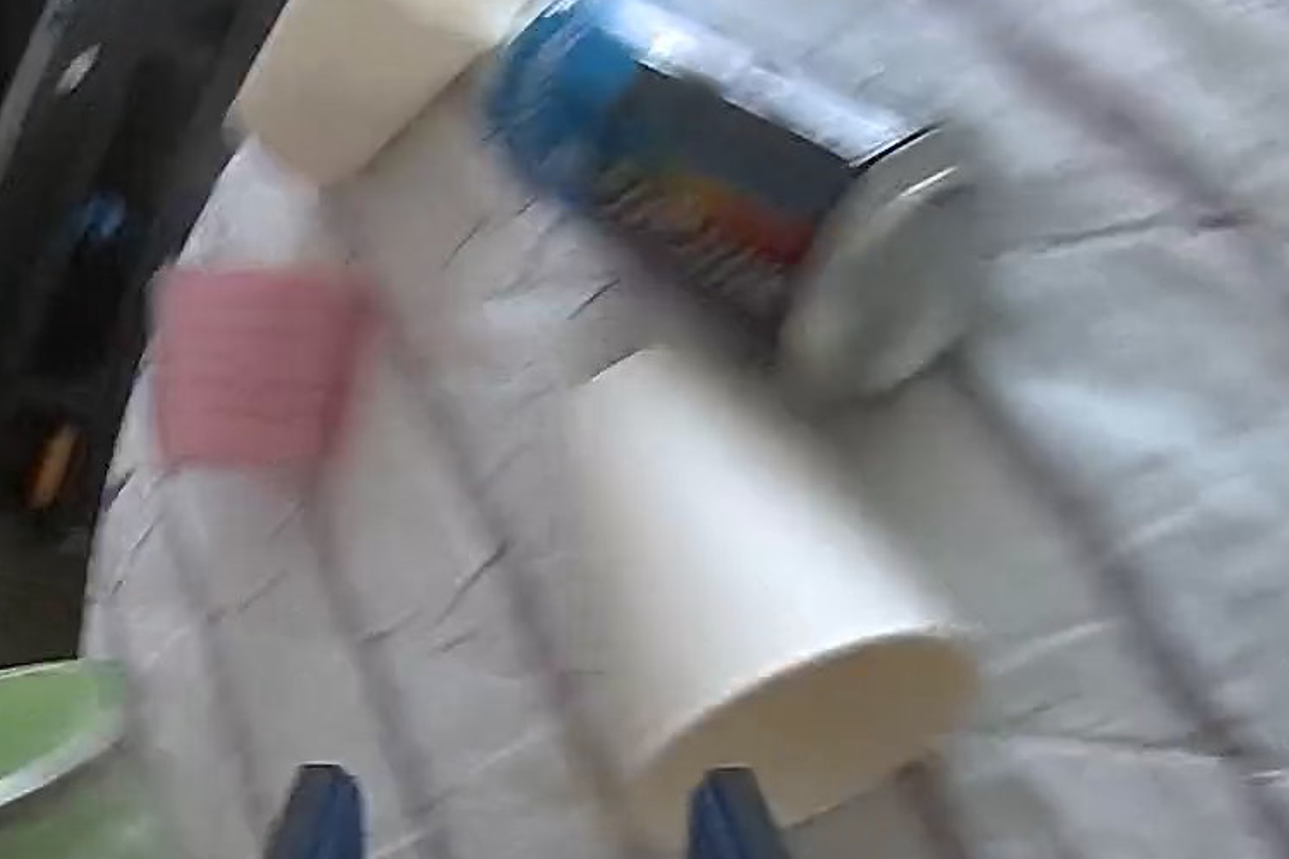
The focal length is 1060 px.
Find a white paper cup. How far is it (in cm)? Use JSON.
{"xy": [763, 614], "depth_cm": 17.0}
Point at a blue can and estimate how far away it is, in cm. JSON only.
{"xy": [712, 167], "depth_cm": 19.8}
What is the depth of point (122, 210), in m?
1.625
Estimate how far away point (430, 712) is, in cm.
30.1
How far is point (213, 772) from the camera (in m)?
0.362
